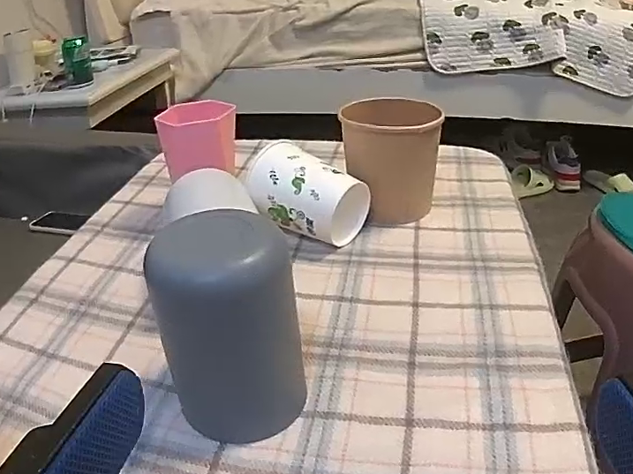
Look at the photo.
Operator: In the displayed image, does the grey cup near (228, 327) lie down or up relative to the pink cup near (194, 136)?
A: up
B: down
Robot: B
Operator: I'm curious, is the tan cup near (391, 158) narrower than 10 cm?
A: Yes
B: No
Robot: A
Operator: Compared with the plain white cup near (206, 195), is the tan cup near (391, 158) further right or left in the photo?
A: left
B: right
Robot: B
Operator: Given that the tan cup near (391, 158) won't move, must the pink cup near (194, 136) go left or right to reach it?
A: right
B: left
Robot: A
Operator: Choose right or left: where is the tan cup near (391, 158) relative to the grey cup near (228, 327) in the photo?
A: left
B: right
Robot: B
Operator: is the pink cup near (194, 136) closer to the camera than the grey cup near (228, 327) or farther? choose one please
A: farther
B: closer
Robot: A
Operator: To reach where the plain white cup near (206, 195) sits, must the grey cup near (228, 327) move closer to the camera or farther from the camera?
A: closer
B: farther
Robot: B
